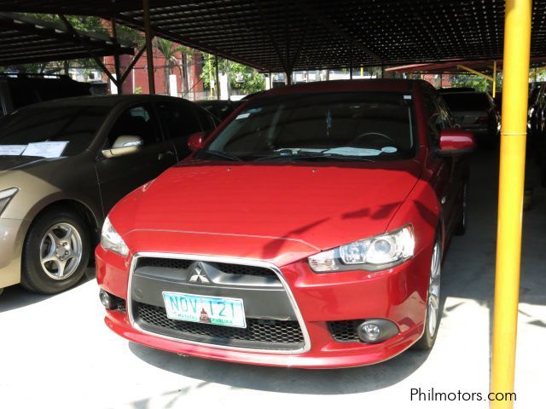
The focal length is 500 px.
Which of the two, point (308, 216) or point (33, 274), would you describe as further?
point (33, 274)

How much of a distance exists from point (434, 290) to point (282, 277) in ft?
3.90

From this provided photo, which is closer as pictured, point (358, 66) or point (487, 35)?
point (487, 35)

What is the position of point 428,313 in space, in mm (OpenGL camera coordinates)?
(888, -626, -2877)

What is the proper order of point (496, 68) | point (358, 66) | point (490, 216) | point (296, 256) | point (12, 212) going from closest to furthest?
point (296, 256) → point (12, 212) → point (490, 216) → point (358, 66) → point (496, 68)

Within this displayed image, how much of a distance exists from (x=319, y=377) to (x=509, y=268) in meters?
1.24

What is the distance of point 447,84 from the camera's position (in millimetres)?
64312

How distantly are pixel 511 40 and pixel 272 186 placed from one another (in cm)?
154

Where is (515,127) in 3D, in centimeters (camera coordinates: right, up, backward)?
(93, 30, -194)

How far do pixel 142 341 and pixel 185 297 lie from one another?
42cm

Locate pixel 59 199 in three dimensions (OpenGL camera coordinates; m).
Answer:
(-1.73, 0.04, -4.09)

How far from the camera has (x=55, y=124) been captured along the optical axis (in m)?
4.90

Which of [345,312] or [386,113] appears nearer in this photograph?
[345,312]

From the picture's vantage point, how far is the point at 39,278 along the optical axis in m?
3.94

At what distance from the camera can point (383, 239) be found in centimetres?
245

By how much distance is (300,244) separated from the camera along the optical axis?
2.41 metres

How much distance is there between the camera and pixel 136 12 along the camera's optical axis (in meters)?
12.0

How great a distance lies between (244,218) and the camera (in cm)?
266

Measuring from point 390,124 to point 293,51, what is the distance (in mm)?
15189

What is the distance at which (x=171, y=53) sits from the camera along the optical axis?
41250 mm

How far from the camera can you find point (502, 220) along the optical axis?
6.72ft

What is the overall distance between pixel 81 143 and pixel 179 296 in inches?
104

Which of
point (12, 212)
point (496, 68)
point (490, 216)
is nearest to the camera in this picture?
point (12, 212)
